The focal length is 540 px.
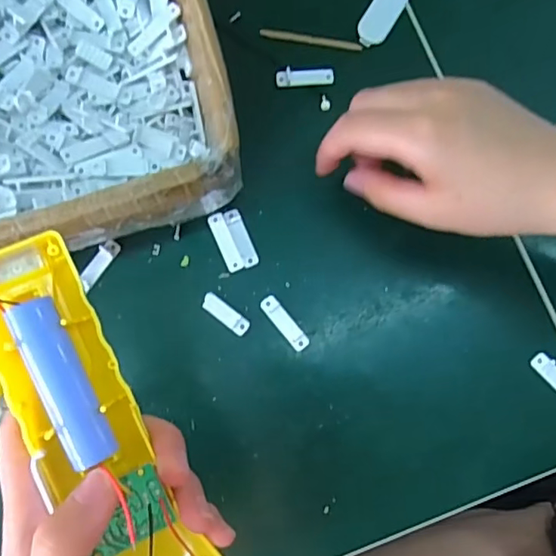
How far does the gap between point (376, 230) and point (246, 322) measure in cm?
9.9

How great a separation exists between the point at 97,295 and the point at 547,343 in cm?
27.3

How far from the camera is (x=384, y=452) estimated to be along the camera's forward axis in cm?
31.1

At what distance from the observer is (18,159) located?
28.3 centimetres

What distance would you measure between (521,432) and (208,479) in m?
0.18

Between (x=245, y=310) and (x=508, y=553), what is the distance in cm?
23.1

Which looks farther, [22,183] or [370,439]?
[370,439]

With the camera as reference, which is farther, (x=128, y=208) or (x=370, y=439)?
(x=370, y=439)

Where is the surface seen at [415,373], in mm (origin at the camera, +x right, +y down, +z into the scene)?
(81, 56, 316)

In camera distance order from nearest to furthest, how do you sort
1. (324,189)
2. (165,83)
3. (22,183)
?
(22,183) → (165,83) → (324,189)

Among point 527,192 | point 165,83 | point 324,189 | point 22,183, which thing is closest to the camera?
point 527,192

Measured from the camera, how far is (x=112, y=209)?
26.1 cm

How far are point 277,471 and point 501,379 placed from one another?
143 millimetres

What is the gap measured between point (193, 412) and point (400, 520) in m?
0.13

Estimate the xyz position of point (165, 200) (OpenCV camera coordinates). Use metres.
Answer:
(-0.055, -0.038, 0.265)

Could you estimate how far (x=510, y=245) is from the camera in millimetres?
333

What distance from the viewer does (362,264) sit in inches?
13.10

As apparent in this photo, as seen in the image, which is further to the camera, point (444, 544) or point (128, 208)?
point (444, 544)

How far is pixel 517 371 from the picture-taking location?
31.9 cm

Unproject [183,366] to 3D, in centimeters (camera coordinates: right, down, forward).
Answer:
(-5.6, 5.2, 32.1)

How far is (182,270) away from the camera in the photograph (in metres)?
0.33

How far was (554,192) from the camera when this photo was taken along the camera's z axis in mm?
246

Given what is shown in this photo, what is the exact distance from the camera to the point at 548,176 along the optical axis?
0.24 metres
